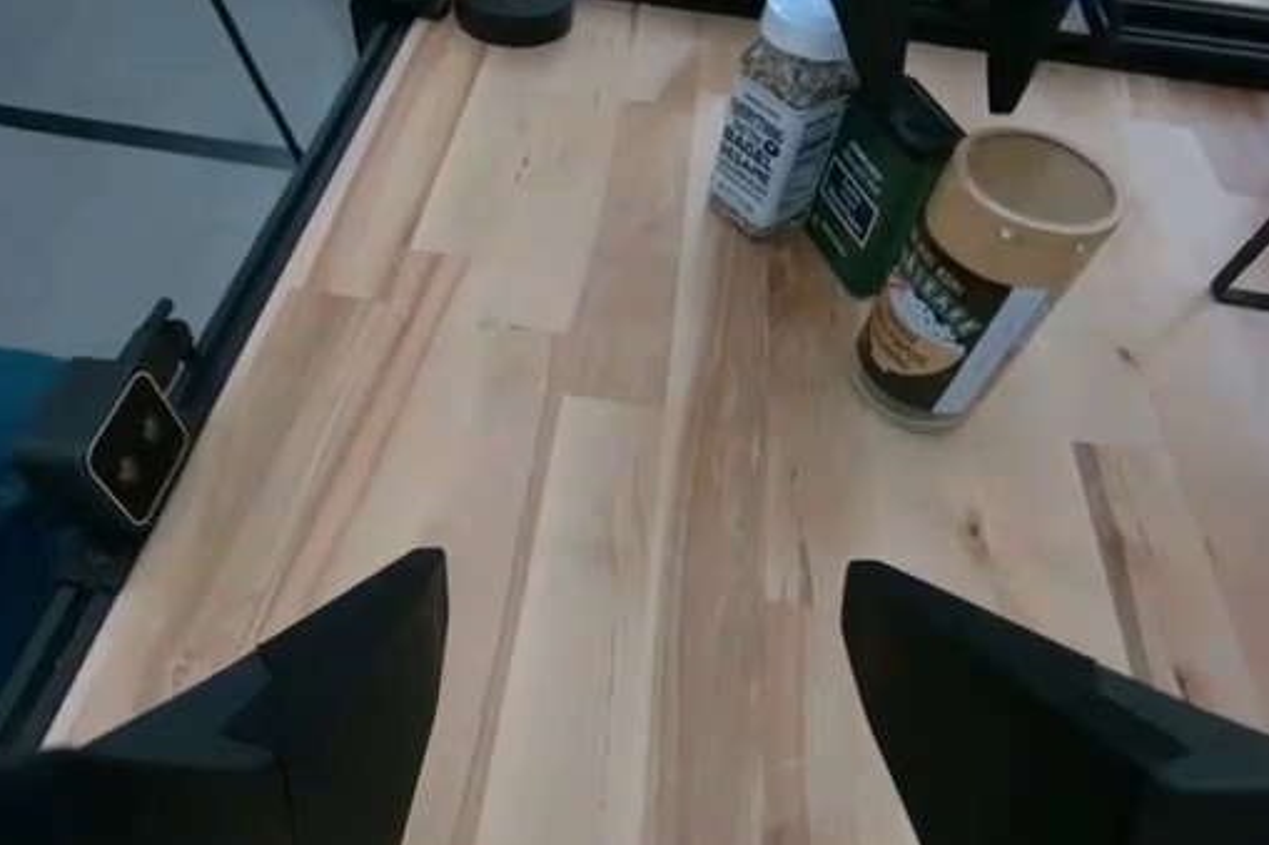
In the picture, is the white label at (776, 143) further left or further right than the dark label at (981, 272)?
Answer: left
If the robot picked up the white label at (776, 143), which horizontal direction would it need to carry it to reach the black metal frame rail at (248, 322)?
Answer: left
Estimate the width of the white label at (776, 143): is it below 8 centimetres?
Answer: yes
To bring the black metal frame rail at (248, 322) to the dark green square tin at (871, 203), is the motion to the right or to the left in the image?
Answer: right
